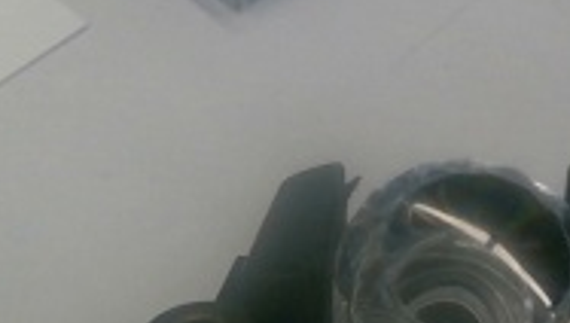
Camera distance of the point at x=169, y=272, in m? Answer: 0.179 m
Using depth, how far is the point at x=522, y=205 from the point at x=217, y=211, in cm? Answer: 11.2 cm
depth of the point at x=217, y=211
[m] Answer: 0.188 m
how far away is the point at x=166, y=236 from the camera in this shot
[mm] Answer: 185 mm
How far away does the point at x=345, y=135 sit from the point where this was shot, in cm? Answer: 19.8 cm
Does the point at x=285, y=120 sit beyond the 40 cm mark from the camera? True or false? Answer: false
